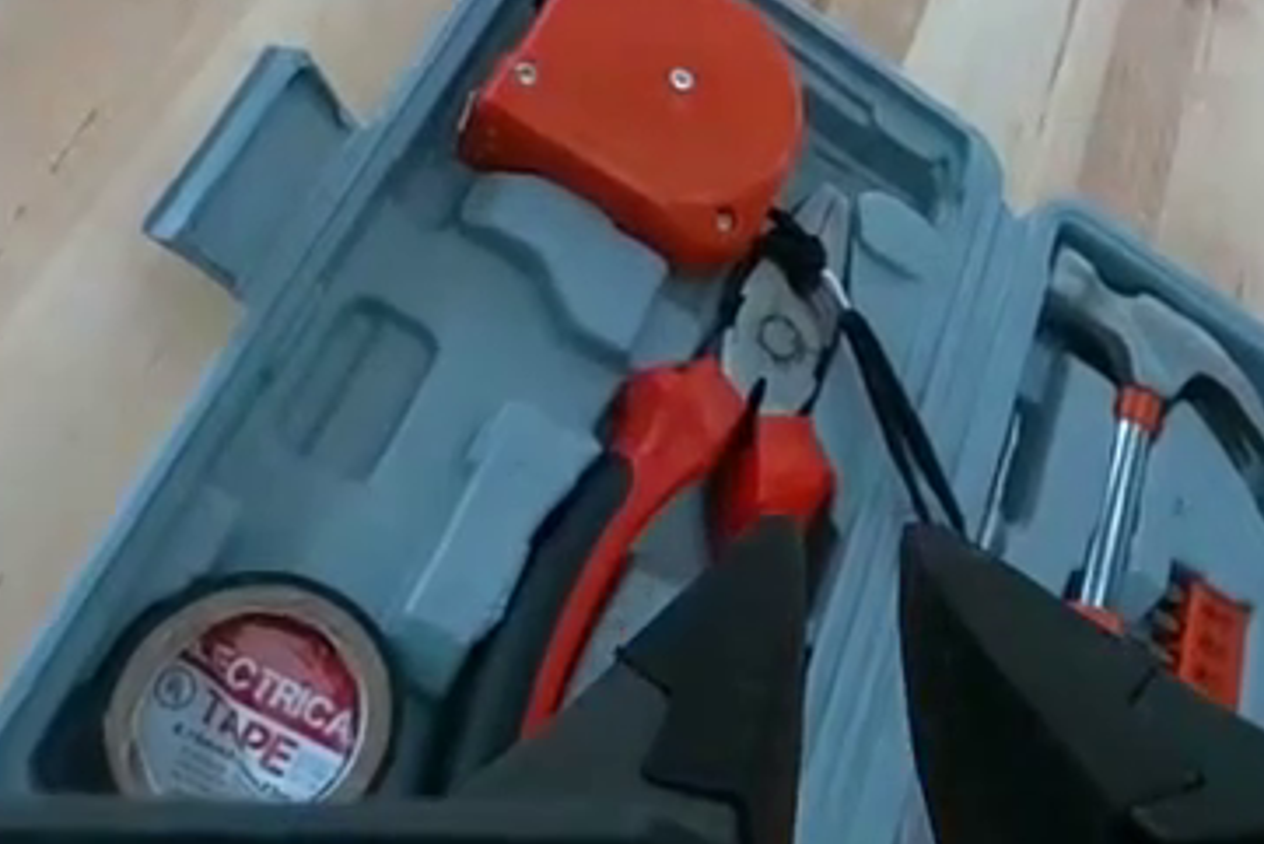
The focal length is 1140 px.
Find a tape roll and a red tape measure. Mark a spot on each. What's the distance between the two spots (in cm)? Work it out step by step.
Tape roll: pixel (243, 702), depth: about 17.6 cm
Red tape measure: pixel (646, 99), depth: about 22.5 cm
Offset across the image: about 12.1 cm
Depth offset = 22.5 - 17.6 = 4.9 cm
Distance = sqrt(offset across the image^2 + depth offset^2) = sqrt(12.1^2 + 4.9^2) = 13.1 cm
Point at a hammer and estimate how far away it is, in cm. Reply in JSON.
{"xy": [1150, 414], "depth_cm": 26.9}
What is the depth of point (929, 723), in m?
0.091
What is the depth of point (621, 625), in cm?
20.8
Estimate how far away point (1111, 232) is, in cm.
27.6
